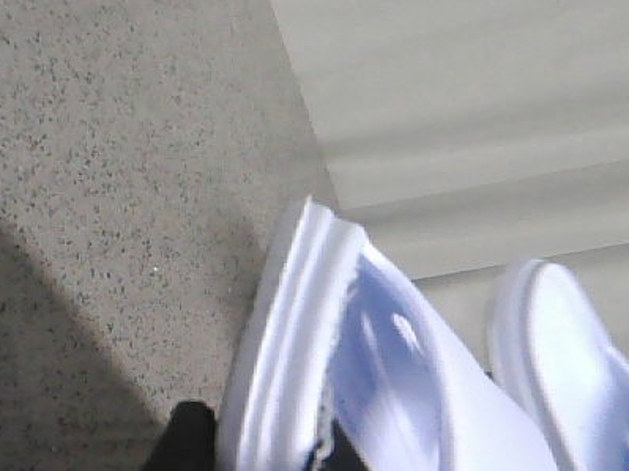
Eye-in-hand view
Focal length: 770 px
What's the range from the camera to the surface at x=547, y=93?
Approx. 26.7 inches
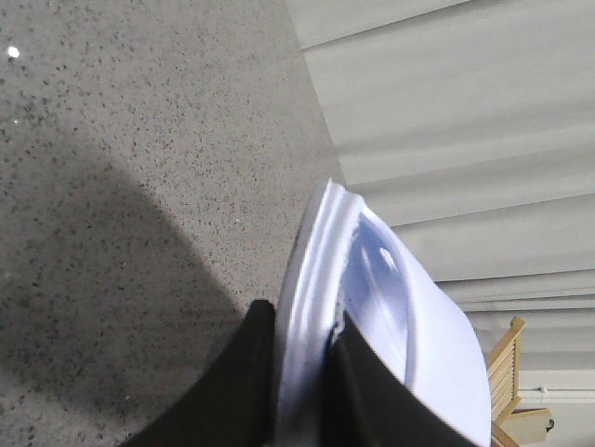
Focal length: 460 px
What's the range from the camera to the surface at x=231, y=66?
Approx. 14.7 inches
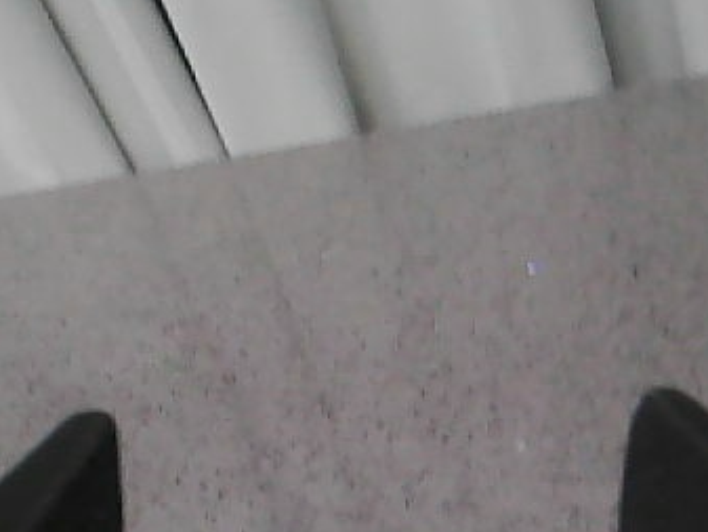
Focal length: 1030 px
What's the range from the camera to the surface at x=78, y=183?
Approx. 29.3 inches
